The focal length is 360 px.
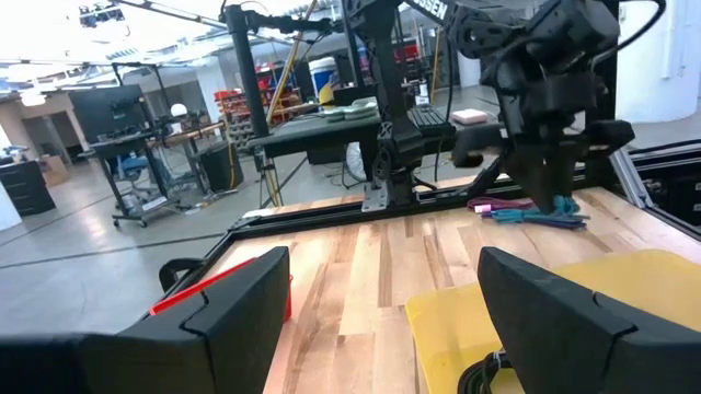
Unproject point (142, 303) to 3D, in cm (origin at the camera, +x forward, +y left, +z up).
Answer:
(219.9, 131.7, -64.8)

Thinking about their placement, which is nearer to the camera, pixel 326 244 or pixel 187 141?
pixel 326 244

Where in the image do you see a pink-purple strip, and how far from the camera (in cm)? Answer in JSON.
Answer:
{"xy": [494, 203], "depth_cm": 63.6}

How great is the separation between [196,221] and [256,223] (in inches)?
119.21

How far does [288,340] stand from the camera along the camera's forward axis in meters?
0.421

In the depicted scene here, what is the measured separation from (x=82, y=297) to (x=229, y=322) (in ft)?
10.130

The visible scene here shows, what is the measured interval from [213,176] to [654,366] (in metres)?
4.101

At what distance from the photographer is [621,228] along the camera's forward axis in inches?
19.70

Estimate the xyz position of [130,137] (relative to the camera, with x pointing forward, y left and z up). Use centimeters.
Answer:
(342.3, 216.8, 61.2)

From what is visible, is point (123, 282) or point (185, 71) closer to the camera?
point (123, 282)

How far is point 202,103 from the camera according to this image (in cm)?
450.7

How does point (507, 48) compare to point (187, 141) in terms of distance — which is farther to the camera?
point (187, 141)

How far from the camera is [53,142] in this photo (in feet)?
15.430

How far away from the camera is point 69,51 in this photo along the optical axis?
4.220m

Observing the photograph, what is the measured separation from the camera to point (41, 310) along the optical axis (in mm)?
2384

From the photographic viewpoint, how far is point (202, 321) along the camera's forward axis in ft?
0.203

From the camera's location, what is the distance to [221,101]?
4.288 meters

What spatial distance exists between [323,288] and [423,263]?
0.150m
